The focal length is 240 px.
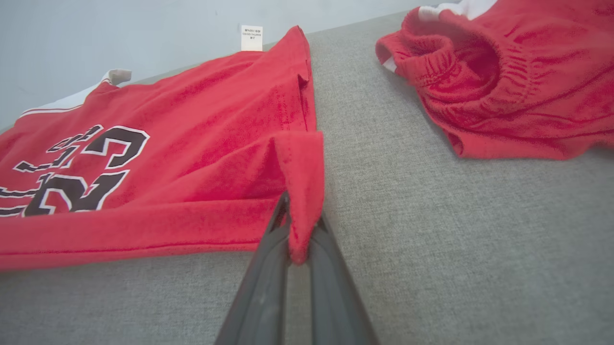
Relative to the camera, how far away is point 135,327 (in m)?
0.111

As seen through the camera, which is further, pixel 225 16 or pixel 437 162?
pixel 225 16

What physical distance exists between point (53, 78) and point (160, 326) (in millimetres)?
717

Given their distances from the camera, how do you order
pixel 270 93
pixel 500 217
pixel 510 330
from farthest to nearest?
1. pixel 270 93
2. pixel 500 217
3. pixel 510 330

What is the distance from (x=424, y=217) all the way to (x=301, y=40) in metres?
0.216

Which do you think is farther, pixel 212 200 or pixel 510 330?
pixel 212 200

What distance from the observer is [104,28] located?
0.434 meters

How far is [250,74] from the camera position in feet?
0.716

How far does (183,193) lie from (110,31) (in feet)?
1.768

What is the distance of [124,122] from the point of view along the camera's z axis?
20.1 cm

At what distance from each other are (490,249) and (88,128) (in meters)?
0.330

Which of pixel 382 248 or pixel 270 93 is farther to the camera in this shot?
pixel 270 93

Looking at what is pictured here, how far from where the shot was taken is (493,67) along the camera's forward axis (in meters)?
0.123

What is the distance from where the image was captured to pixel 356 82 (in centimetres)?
19.0

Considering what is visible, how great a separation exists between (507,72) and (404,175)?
6.4 cm

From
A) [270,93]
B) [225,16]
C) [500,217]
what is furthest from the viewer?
[225,16]

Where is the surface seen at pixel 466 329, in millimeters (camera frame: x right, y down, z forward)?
(62, 53, 90)

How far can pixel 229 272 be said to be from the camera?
4.66 inches

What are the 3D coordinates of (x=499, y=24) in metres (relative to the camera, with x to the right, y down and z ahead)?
(0.112, -0.099, 0.132)

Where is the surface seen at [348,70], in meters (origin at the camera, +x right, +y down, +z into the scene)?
(0.035, -0.105, 0.204)

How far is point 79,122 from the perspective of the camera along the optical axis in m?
0.233

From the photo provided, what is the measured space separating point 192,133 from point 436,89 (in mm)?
167

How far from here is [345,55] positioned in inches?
8.85
